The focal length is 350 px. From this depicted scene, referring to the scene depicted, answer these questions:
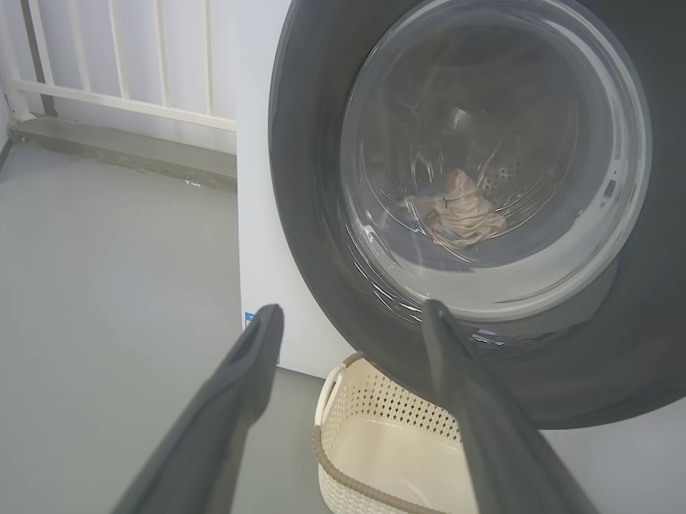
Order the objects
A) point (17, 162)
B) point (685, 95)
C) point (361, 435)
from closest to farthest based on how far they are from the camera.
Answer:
point (685, 95) < point (361, 435) < point (17, 162)

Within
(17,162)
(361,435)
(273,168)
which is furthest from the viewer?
(17,162)

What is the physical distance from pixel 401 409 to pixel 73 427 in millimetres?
533

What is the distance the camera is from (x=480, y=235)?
1.663ft

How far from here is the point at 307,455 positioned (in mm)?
541

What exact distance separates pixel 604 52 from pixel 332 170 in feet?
1.055

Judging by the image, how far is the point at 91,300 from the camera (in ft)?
2.640

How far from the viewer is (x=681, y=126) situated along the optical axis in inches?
12.30

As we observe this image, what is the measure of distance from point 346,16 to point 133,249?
0.905 m

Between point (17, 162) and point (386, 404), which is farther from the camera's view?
point (17, 162)

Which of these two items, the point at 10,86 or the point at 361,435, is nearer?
the point at 361,435

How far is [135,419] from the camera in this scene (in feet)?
1.859

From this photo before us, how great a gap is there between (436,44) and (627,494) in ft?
2.522

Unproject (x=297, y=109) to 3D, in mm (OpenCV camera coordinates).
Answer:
(-51, -169, 413)

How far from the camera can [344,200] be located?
0.475m

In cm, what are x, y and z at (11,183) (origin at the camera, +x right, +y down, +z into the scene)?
(-119.3, -26.5, 128.2)

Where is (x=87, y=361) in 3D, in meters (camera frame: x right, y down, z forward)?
(-0.478, 0.197, 0.657)

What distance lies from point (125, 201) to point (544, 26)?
1.336 meters

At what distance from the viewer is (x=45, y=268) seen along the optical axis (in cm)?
88.8

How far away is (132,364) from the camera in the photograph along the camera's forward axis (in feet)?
2.180

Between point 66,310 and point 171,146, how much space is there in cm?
104.5

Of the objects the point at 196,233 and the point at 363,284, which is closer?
the point at 363,284

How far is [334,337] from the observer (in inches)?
23.41
